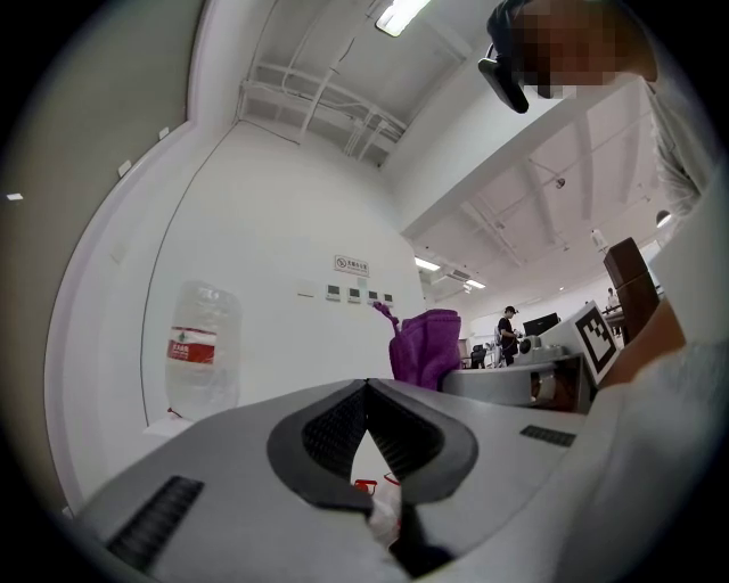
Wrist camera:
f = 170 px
Estimate the true distance between the point at (x=455, y=264) and the point at (x=455, y=393).
(A) 261 cm
(B) 138 cm
(C) 73 cm
(D) 495 cm
=> D
Range to the point at (x=399, y=197)?
(A) 78 cm
(B) 116 cm
(C) 172 cm
=> C
Length of the straight line joining the point at (x=393, y=244) and the point at (x=349, y=361)?
(A) 54 cm
(B) 28 cm
(C) 105 cm
(D) 203 cm
=> C
